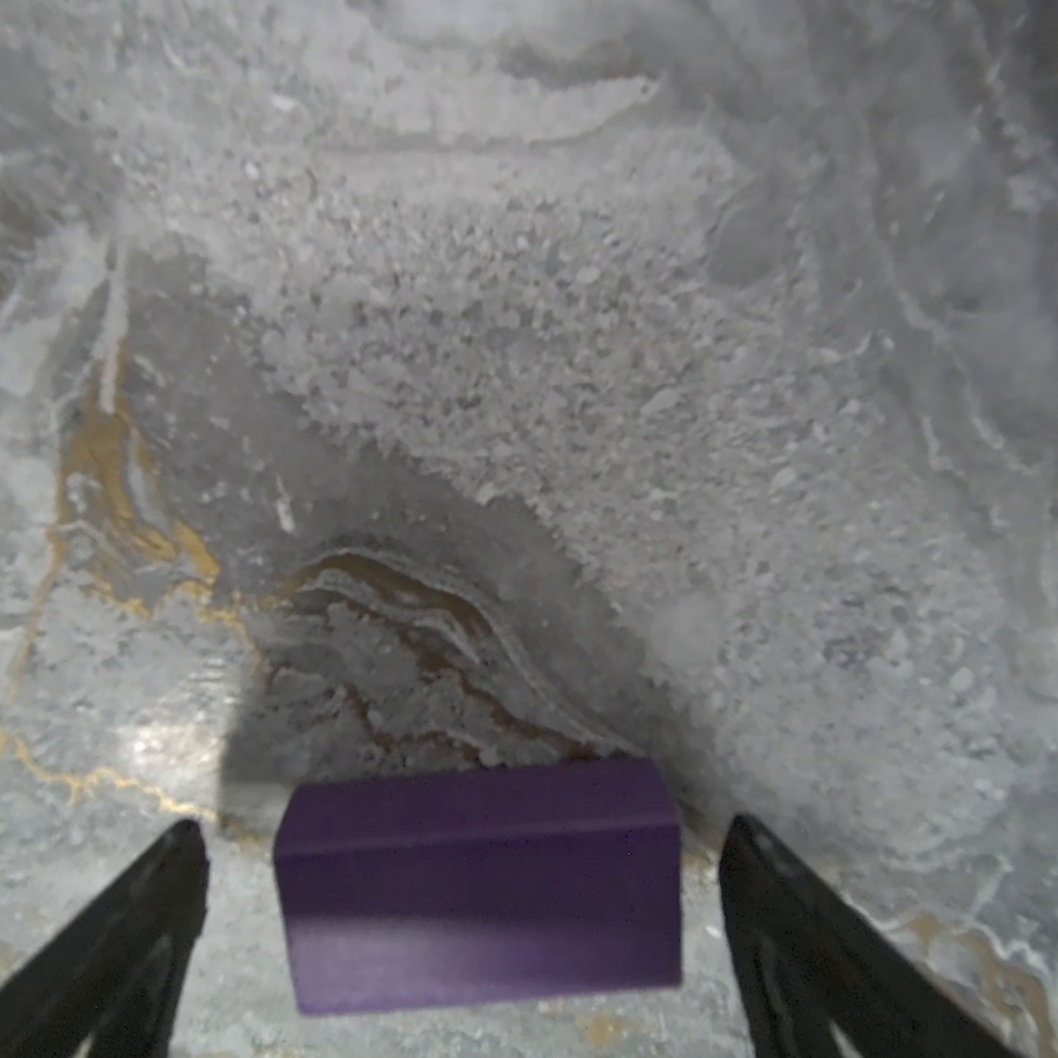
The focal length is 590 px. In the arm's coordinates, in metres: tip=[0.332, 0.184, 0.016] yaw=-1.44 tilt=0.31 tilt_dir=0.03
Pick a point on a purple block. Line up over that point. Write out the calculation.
Purple block: at (474, 887)
Going straight down, the gripper lands at: (475, 856)
Gap right in the image ≈ 0.000 m
Gap up in the image ≈ 0.000 m
Image right, in the arm's axes = (cos(yaw), sin(yaw)) = (cos(-1.44), sin(-1.44)) = (0.130, -0.991)
Image up, in the arm's axes = (-sin(yaw), cos(yaw)) = (0.991, 0.130)
Move = gap right · image right + gap up · image up = 0.000 · (0.130, -0.991) + 0.000 · (0.991, 0.130) = (0.000, 0.000) m
Goal = tip + move = (0.332, 0.184) + (0.000, 0.000) = (0.332, 0.184) m
Distance to move = √(0.000² + 0.000²) = 0.000 m
Lined up before the move (within 0.02 m)? 0.000 < 0.02, so yes
